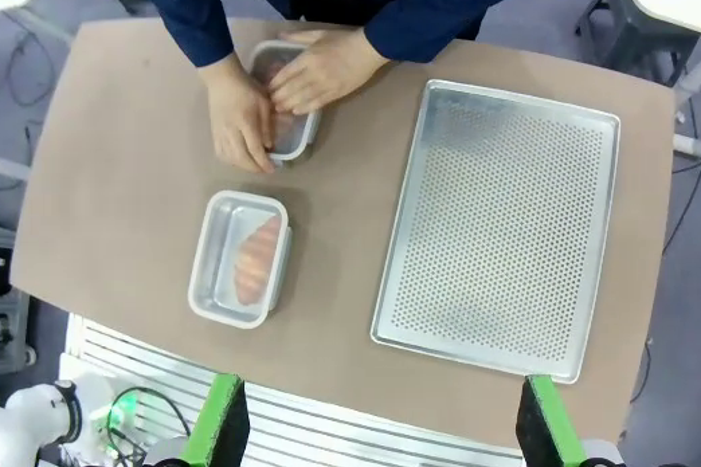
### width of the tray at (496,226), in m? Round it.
Around 0.31 meters, I'd say.

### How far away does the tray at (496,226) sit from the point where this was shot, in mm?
Somewhere near 693 millimeters.

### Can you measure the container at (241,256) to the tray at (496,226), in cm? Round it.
The distance is about 38 centimeters.

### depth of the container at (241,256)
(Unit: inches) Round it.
27 inches, roughly.

